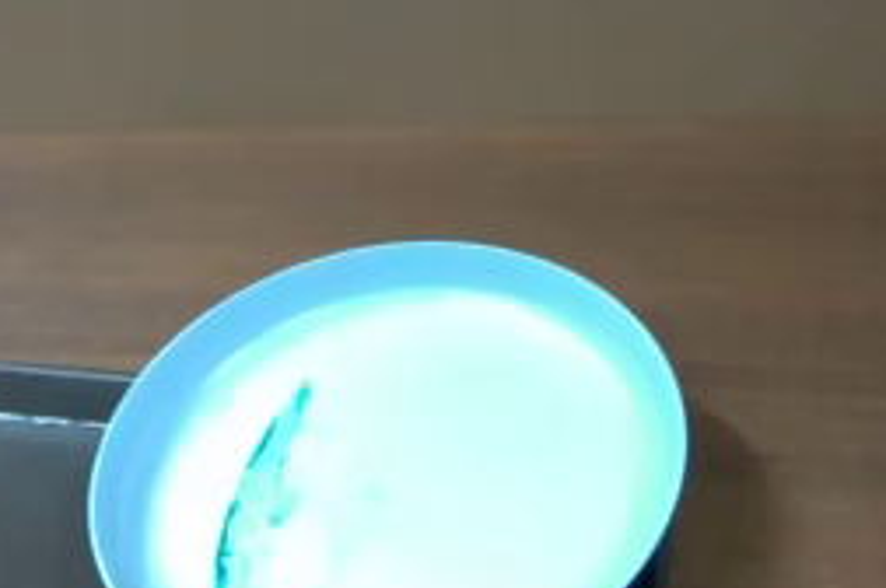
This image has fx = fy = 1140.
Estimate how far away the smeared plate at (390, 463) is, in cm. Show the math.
Real size ~ 17.9 cm
Edge pixels: (102, 575), (673, 385)
Size in pixels = sqrt((673 - 102)**2 + (575 - 385)**2) = 602 px
Distance from the camera = focal length * real size / size in pixels = 1140 * 17.9 / 602 = 33.9 cm
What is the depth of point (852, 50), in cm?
57.3
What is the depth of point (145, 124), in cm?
68.3
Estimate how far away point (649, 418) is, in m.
0.348
